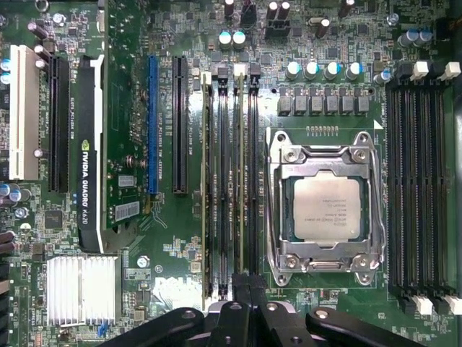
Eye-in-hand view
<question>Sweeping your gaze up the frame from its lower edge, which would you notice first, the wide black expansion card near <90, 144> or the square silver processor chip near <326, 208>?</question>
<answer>the square silver processor chip</answer>
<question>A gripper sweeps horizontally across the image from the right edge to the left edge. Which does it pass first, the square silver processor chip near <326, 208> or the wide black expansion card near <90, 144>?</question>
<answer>the square silver processor chip</answer>
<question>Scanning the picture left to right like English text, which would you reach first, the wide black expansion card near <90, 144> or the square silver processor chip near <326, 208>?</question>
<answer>the wide black expansion card</answer>
